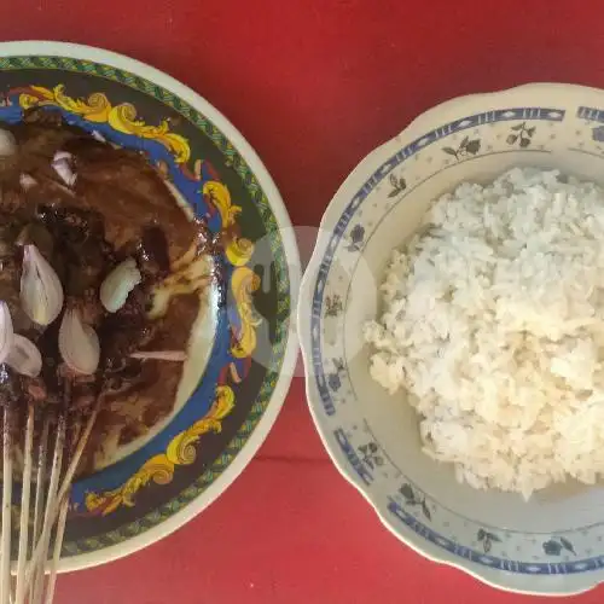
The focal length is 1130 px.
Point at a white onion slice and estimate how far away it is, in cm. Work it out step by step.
Pixel: (40, 288)
Endpoints: (30, 245), (47, 324)
Span in pixels = sqrt((47 - 30)^2 + (324 - 245)^2) = 81 px
Real span: about 3.1 cm
Depth = focal length * real span / span in pixels = 1130 * 3.1 / 81 = 43.2 cm
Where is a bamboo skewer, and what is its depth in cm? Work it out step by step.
Pixel: (40, 483)
Endpoints: (33, 549), (46, 418)
Span in pixels = sqrt((46 - 33)^2 + (549 - 418)^2) = 132 px
Real span: about 5.2 cm
Depth = focal length * real span / span in pixels = 1130 * 5.2 / 132 = 44.5 cm
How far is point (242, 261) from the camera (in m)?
0.463
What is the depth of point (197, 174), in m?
0.463
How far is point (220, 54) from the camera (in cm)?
47.0
